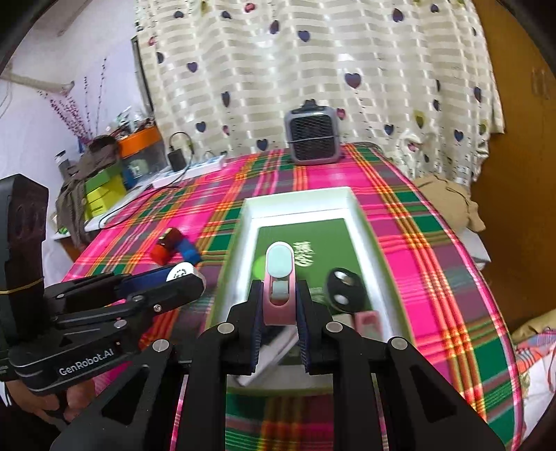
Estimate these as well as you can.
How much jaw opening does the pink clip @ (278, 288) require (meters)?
0.017
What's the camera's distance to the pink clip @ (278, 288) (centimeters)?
11.6
